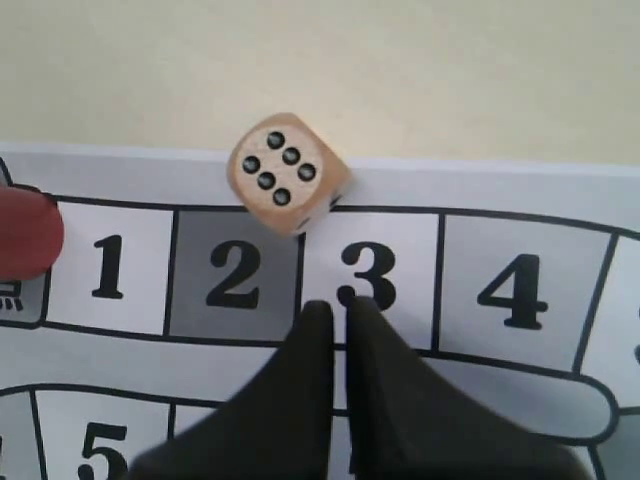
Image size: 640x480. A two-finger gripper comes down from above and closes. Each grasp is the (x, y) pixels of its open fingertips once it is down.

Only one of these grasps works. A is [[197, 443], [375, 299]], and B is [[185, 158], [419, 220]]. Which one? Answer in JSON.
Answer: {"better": "B", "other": "misses"}

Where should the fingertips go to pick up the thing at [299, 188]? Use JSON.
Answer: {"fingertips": [[241, 237], [352, 123]]}

